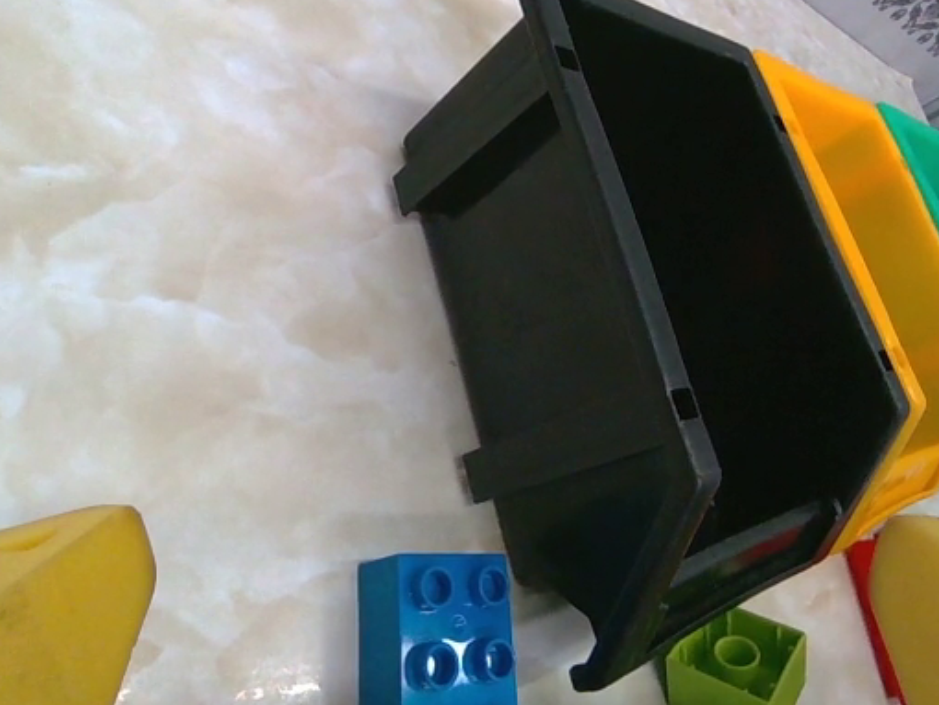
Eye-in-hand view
Prompt: Which of right or left would make the claim 'the lime green single-stud brick seen at <735, 669> isn't on the gripper's ___' a lie, judging by the camera view?
Response: right

Prompt: To avoid crossing, the arm entering from the image's left edge should take which object, the blue brick seen at <433, 610> or the lime green single-stud brick seen at <735, 669>?
Response: the blue brick

